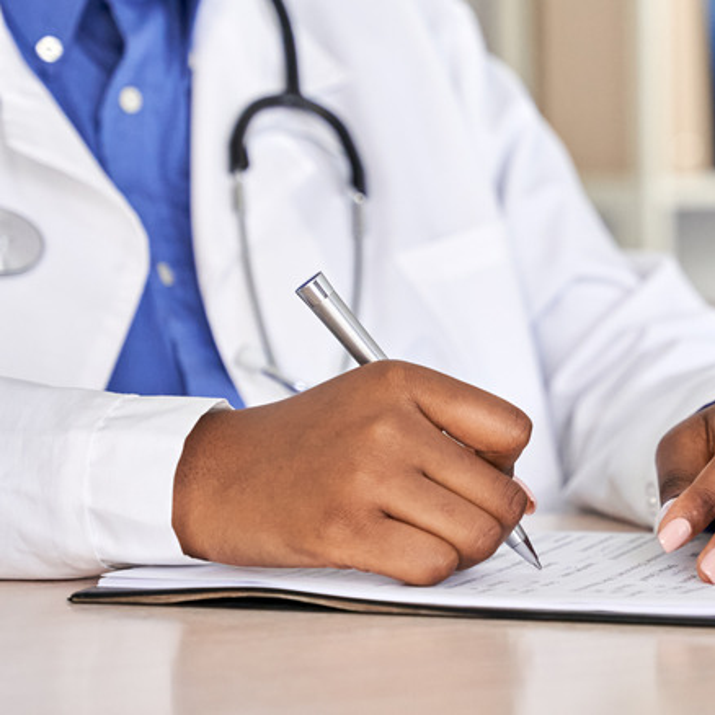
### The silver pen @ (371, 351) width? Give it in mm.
9 mm.

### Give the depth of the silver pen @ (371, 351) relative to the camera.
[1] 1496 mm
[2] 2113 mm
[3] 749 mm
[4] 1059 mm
3

